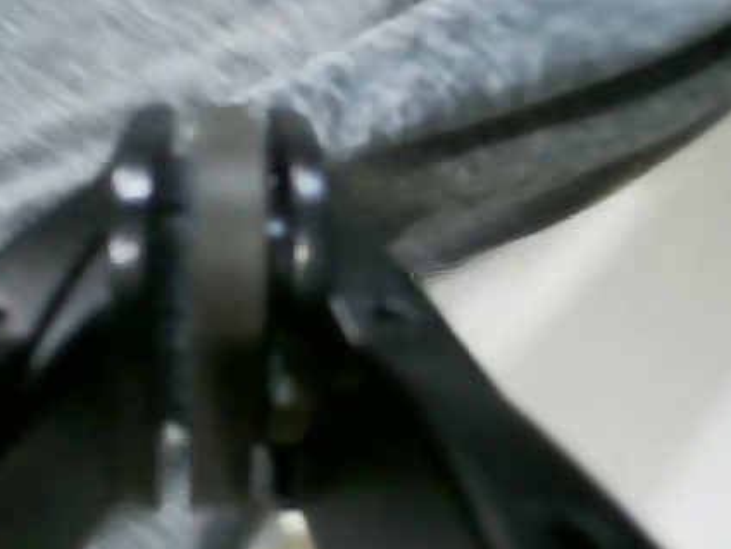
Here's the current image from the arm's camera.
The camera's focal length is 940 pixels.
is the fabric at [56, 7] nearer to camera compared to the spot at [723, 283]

no

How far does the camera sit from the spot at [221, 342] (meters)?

It's about 0.096 m away.

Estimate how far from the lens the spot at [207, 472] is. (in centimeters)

Maybe 10.3 cm.

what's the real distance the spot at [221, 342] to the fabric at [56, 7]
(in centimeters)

Approximately 23.5 cm.

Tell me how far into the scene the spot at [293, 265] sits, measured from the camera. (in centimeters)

That's 9.6 cm.

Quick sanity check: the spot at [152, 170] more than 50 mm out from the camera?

yes

